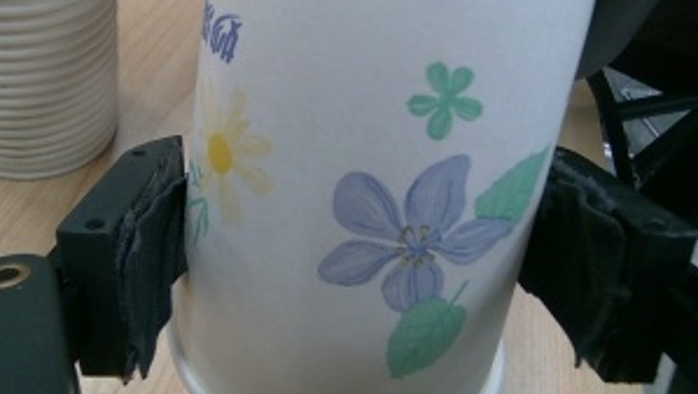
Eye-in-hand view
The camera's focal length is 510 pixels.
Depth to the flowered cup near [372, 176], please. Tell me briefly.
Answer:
It's about 6.8 cm away.
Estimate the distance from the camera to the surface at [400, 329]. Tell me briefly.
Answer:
Somewhere near 8.0 cm.
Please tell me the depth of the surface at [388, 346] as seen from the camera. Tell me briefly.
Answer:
It's about 8.1 cm away.
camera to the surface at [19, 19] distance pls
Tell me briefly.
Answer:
Close to 13.6 cm.
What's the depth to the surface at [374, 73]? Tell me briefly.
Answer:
Around 6.2 cm.
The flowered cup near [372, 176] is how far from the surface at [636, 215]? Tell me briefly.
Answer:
About 4.0 cm, straight-line.
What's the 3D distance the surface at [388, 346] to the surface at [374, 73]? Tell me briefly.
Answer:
I'd say 4.2 cm.
